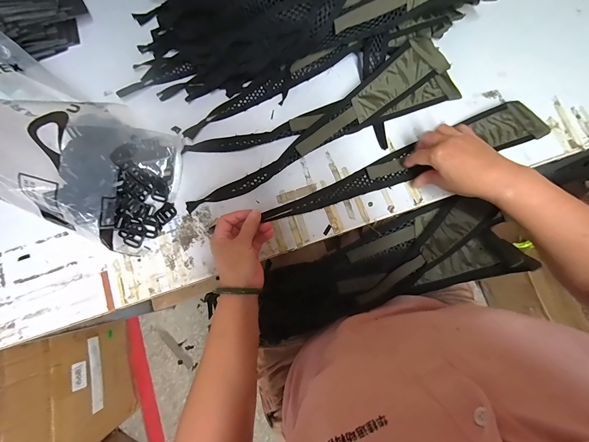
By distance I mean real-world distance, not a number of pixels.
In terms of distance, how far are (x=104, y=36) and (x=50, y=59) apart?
102mm

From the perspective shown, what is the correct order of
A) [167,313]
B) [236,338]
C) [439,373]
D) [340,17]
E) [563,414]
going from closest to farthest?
[563,414] → [439,373] → [236,338] → [340,17] → [167,313]

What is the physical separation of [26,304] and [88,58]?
0.437 metres

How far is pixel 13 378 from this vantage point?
0.660 m

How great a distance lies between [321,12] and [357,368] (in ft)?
1.569

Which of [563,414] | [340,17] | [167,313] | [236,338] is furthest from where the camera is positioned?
[167,313]

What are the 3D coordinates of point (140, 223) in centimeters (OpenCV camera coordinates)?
(-24.5, 0.3, 46.6)

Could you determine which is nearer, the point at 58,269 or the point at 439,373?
the point at 439,373

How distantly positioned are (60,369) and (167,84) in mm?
801

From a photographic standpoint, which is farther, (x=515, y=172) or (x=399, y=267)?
(x=399, y=267)

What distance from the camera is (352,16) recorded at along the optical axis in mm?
444

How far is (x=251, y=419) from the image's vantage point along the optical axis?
1.082 ft

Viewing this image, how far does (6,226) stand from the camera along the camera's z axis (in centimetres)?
46.1

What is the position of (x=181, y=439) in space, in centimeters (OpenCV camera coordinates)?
(-11.5, 22.4, 29.8)

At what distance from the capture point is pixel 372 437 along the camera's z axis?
0.208 metres

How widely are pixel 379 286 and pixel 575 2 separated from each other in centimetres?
109.7

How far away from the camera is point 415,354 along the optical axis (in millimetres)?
272

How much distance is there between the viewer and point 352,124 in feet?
1.611

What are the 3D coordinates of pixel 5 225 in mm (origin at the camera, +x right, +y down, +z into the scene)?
(-457, 7, 460)

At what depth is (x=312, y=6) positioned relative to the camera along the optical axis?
0.434 m

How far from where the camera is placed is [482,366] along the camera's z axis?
22.4cm

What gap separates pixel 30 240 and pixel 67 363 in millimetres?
535

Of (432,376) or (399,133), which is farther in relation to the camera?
(399,133)
